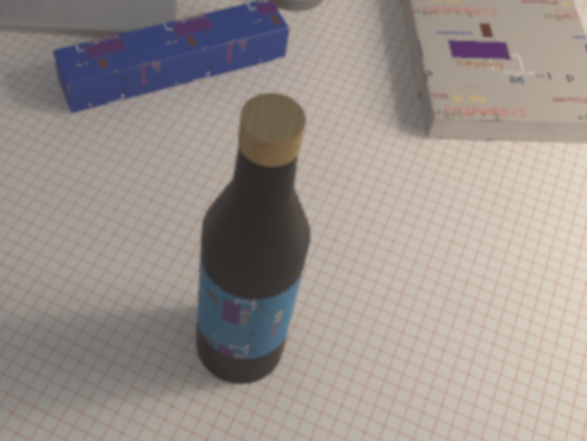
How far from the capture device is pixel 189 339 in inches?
21.99

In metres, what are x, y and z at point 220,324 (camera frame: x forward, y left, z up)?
(0.484, 0.043, -0.061)

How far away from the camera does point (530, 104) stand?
687 mm

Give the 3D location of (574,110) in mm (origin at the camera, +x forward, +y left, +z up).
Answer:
(689, -226, 89)

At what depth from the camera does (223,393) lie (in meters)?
0.540

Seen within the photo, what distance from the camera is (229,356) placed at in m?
0.512

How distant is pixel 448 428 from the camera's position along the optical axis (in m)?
0.547

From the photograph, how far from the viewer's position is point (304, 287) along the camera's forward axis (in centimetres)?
59.3

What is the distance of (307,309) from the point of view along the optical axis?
58.3 centimetres

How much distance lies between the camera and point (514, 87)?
0.696m
